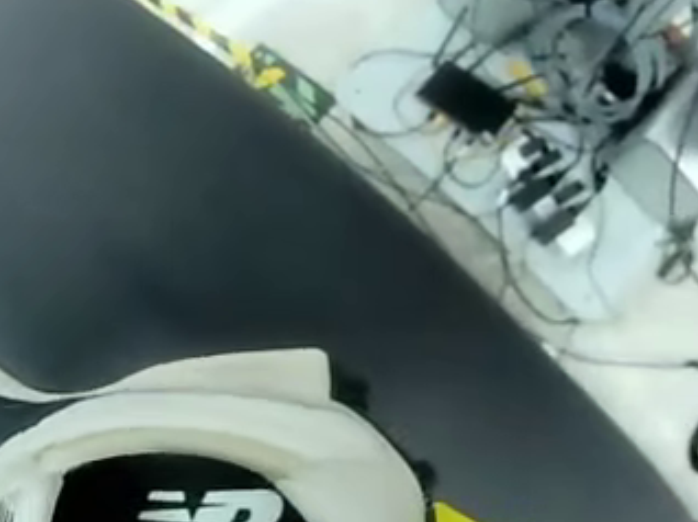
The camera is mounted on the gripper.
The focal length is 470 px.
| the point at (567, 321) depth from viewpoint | 1.024m |
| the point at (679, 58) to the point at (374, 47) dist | 0.728m |
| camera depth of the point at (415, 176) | 1.005m |
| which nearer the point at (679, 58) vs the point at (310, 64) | The point at (679, 58) |
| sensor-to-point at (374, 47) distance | 1.048m |
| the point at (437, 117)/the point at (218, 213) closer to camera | The point at (218, 213) |
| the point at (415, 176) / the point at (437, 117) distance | 0.144m |
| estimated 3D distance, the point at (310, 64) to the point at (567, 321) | 0.913m |
